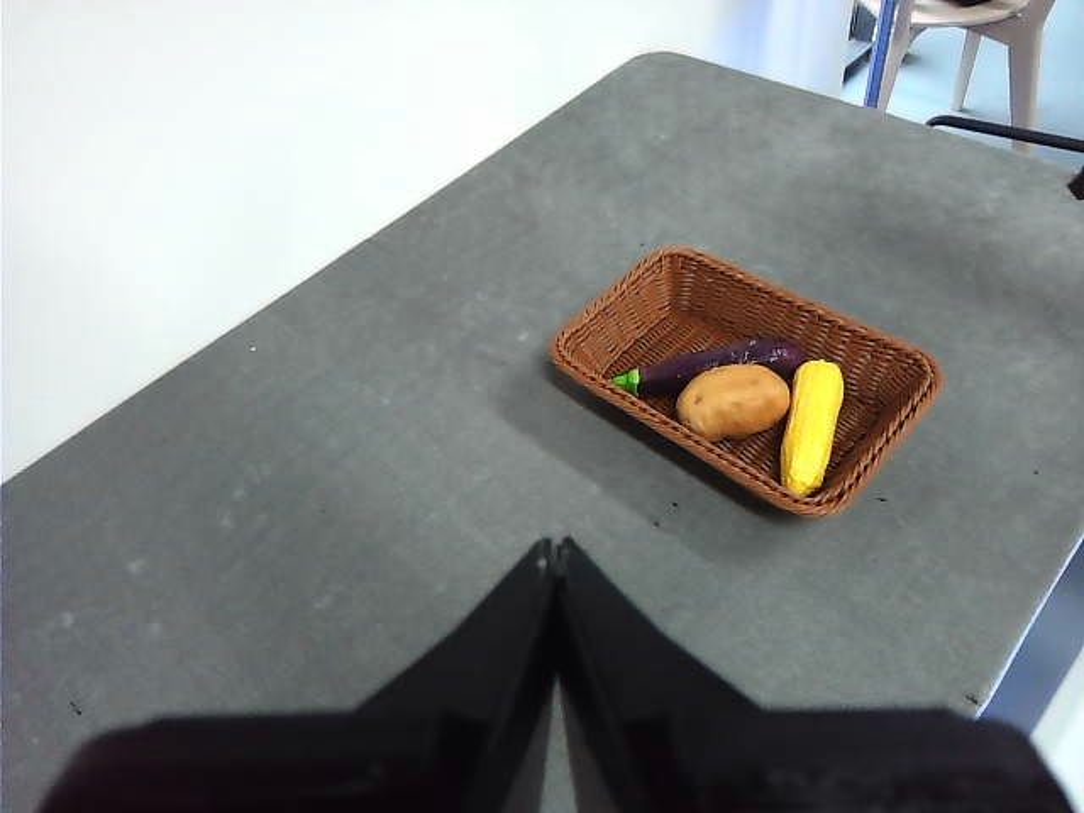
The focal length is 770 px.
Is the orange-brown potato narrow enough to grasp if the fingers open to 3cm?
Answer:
no
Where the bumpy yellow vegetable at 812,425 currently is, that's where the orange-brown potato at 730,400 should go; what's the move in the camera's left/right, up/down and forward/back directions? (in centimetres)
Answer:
right by 6.2cm, down by 2.1cm and back by 1.5cm
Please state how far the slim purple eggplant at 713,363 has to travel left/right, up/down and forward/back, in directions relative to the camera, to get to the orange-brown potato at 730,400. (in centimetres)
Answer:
right by 0.4cm, down by 3.4cm and back by 4.8cm
